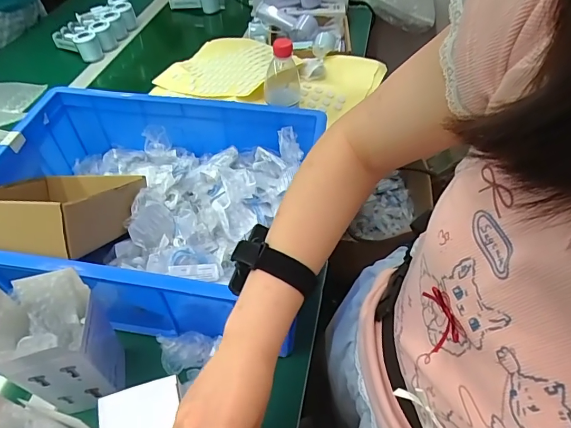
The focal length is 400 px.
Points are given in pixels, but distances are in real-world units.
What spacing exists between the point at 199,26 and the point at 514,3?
1217 millimetres

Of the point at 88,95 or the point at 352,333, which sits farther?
the point at 88,95

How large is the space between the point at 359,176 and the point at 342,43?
2.351ft

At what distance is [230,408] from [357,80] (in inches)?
29.19

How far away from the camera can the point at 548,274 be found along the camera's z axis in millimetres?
180

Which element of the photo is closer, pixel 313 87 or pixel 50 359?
pixel 50 359

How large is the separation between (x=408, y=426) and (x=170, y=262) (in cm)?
35.4

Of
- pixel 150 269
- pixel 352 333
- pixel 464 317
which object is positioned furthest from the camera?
pixel 150 269

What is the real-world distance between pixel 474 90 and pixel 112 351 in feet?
1.672

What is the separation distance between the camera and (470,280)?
0.754 ft

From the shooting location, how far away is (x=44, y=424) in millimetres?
327

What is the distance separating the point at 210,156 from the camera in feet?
2.332

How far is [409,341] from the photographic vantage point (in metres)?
0.324

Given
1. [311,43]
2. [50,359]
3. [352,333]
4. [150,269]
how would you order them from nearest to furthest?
[50,359] < [352,333] < [150,269] < [311,43]

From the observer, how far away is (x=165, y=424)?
1.134 ft

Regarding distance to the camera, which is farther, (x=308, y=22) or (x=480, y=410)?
(x=308, y=22)

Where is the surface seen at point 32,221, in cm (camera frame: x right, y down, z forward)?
(-29.9, 0.8, 46.4)

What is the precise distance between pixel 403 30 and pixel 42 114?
0.982 meters

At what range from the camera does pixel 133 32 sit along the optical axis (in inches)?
45.58

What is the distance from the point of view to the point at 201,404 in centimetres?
29.0

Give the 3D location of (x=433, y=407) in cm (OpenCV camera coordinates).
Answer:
(10.8, 14.2, 30.2)

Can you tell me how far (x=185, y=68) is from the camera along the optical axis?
87.5 centimetres

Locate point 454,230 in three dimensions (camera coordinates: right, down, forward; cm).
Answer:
(9.7, 1.0, 23.8)
